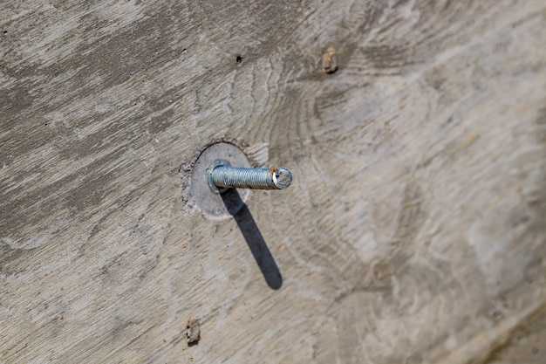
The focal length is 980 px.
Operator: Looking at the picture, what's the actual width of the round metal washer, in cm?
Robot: 4.0
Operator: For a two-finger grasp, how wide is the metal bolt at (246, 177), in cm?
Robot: 1.0
